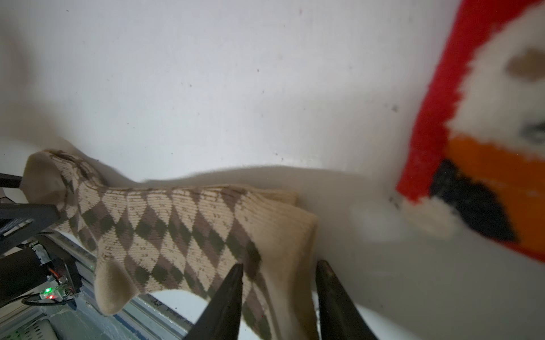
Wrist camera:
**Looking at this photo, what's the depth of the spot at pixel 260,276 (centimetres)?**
Its depth is about 10.0 cm.

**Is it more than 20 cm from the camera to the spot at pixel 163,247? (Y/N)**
N

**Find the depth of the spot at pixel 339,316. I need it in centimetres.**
The spot at pixel 339,316 sits about 6.4 cm away.

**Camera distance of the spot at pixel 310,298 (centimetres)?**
Depth: 9.0 cm.

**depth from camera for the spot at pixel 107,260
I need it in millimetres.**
167 mm from the camera.

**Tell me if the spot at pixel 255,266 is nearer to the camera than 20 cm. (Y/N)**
Y

